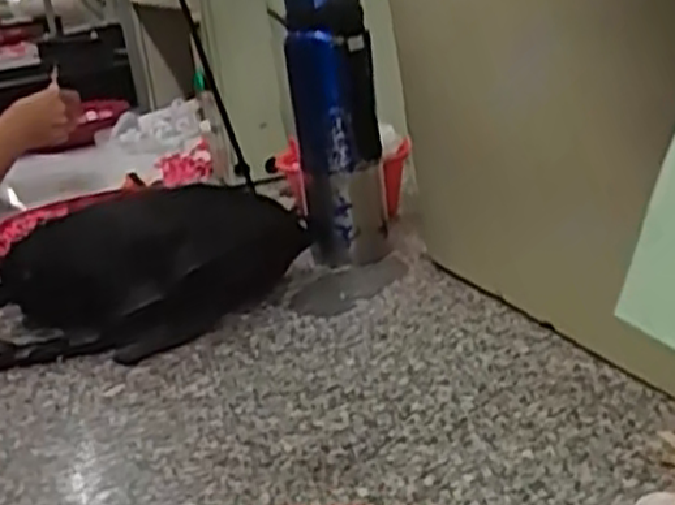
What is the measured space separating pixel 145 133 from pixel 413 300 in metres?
0.947

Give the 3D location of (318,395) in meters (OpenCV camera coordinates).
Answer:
(-0.014, 0.102, 0.695)

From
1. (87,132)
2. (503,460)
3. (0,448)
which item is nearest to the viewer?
(503,460)

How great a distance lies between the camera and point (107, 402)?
0.732m

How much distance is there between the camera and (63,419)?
0.716 metres

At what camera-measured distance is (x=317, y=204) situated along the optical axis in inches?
36.57

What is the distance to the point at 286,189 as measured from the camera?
1.276 m

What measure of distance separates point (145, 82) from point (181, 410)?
1.450m

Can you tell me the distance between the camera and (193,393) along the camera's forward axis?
72.6 centimetres

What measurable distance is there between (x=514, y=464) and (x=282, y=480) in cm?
14.1

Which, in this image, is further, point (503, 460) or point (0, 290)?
point (0, 290)

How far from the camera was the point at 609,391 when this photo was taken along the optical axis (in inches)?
25.37

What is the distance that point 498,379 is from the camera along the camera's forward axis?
2.233ft

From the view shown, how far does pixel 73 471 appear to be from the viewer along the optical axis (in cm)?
64.1

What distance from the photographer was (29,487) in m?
0.628

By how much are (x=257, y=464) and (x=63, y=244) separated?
31.5 cm

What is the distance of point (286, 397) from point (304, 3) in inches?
13.76

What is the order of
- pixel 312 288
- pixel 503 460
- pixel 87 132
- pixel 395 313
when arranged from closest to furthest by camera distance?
pixel 503 460
pixel 395 313
pixel 312 288
pixel 87 132

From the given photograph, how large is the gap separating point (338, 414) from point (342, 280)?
269mm

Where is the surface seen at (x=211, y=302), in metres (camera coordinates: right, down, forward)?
(-0.111, 0.044, 0.862)

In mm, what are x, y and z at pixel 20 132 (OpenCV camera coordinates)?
(-451, -171, 1390)

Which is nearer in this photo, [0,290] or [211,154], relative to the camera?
[0,290]

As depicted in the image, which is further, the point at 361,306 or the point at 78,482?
the point at 361,306
